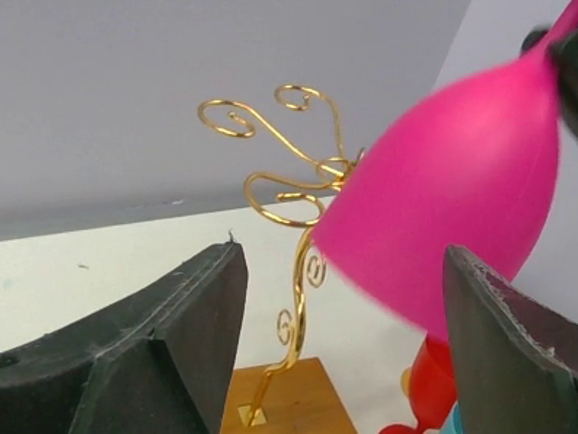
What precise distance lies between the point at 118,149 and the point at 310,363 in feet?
1.259

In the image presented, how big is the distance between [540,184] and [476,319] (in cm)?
11.8

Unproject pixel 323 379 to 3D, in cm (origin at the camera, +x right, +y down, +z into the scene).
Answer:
(4.2, 18.7, 66.8)

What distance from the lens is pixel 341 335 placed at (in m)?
0.764

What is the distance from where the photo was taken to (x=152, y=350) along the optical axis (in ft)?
0.293

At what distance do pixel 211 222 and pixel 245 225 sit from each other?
0.172 ft

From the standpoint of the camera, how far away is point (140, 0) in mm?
675

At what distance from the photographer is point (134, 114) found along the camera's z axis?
77.2cm

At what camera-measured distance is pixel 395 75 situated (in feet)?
3.244

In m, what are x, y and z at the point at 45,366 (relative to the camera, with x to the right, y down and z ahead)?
(-0.030, 0.018, 0.075)

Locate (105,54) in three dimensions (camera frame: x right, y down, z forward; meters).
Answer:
(-0.216, -0.193, 0.697)

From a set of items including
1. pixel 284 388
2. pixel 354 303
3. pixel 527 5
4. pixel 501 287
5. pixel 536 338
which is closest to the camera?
pixel 536 338

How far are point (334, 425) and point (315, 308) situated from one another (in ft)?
0.658

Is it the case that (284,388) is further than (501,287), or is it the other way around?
(284,388)

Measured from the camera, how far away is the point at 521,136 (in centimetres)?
19.5

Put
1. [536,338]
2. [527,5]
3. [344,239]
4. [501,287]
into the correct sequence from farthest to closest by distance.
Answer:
[527,5] → [344,239] → [501,287] → [536,338]

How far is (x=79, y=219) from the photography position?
82.0cm

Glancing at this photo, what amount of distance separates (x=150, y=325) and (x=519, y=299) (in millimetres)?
63

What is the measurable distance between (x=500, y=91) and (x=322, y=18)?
671 millimetres

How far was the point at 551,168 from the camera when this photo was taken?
0.201 metres

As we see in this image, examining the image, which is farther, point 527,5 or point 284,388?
point 527,5

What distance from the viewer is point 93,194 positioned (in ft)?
2.706

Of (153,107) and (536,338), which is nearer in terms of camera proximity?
(536,338)
